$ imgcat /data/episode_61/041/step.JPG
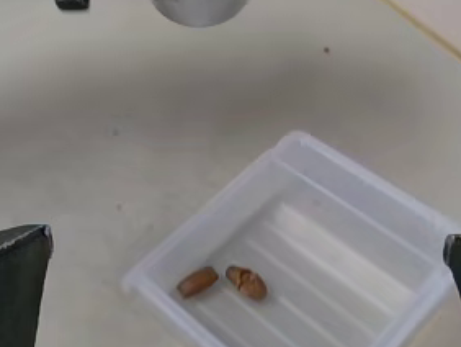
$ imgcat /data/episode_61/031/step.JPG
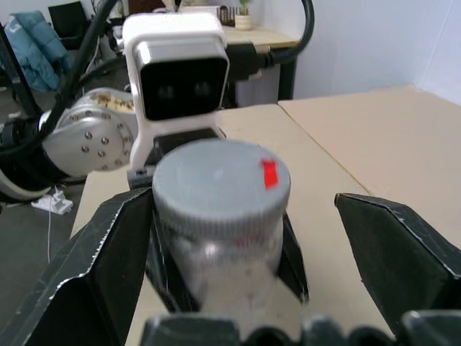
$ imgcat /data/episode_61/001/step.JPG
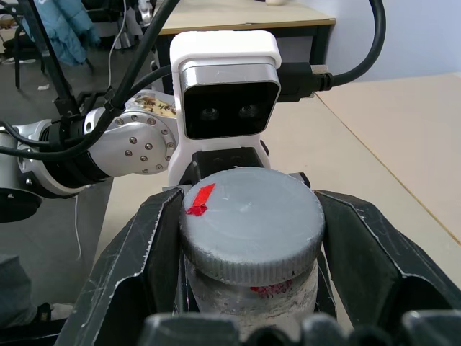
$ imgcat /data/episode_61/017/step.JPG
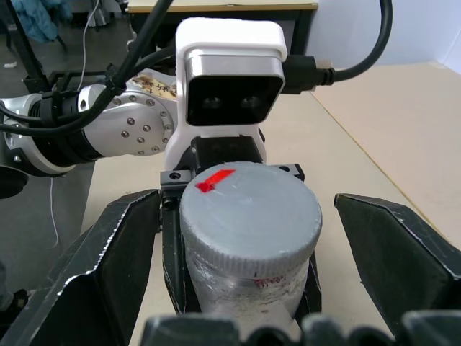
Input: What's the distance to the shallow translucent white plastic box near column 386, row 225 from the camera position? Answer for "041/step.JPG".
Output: 28.8 cm
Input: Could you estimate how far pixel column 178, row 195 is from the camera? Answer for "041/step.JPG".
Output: 30.8 cm
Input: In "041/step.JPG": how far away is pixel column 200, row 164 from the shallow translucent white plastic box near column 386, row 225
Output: 9.4 cm
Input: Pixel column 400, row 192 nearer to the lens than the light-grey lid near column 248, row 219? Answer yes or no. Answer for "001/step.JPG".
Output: no
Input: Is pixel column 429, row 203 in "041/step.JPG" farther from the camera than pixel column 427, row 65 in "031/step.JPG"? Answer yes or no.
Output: no
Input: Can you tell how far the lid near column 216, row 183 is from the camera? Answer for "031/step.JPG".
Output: 9.0 cm
